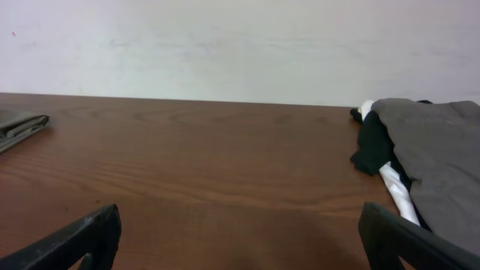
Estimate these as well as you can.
The white garment near 397,190 lies to the gripper's right.
The side-to-side move that centers the gripper on the grey garment near 433,130 is 30.9 cm right.
The along-axis distance from the fingertips to the white garment near 397,190 works out to 19.5 cm.
